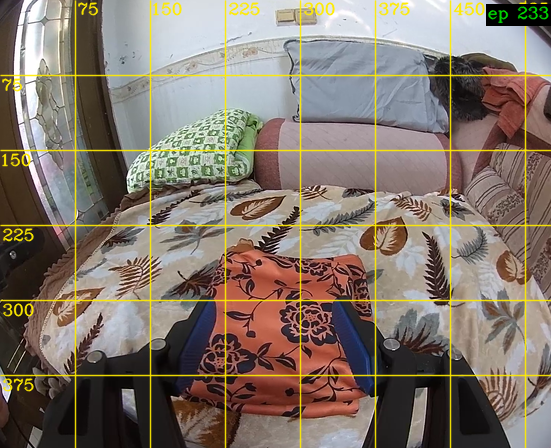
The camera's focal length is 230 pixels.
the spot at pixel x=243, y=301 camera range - 0.300 m
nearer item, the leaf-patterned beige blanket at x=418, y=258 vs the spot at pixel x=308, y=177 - the leaf-patterned beige blanket at x=418, y=258
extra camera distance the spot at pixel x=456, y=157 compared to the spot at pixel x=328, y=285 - 0.350 m
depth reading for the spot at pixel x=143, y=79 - 0.921 m
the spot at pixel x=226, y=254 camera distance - 0.398 m
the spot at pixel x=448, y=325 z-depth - 0.273 m
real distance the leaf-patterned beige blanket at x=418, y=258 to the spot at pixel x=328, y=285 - 0.261 m
